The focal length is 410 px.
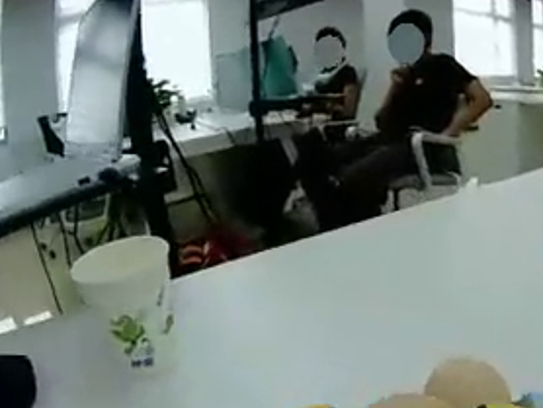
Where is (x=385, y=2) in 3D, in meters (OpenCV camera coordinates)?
(1.036, -2.075, 3.754)

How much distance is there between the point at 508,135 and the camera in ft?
8.385

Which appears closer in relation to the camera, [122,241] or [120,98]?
[122,241]

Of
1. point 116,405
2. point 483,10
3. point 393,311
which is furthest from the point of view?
point 483,10

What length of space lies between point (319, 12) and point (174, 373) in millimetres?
5008

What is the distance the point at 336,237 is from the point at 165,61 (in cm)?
412.8

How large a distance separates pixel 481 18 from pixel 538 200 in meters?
5.886

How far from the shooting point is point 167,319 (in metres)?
0.262

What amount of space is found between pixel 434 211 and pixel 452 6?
4.346 metres

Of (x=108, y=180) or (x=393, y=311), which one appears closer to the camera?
(x=393, y=311)

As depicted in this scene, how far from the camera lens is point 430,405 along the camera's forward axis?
3.66 inches

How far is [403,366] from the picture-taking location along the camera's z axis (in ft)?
0.770

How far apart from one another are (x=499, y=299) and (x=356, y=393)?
0.479 feet

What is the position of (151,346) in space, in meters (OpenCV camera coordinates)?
(-0.084, 0.089, 0.253)

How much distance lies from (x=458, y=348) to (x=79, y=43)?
2.315 feet

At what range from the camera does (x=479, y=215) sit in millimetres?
457

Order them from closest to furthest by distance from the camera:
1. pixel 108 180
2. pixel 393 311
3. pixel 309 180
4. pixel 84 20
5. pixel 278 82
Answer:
pixel 393 311 < pixel 108 180 < pixel 84 20 < pixel 278 82 < pixel 309 180

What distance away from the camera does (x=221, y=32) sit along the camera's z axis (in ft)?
13.991

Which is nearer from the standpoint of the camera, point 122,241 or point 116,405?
point 116,405

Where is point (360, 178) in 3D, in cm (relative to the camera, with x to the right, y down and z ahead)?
(34.0, -9.8, 156.0)

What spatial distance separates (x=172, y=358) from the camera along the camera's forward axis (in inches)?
10.65

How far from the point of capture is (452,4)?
3.847 m

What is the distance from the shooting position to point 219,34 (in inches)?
167.84
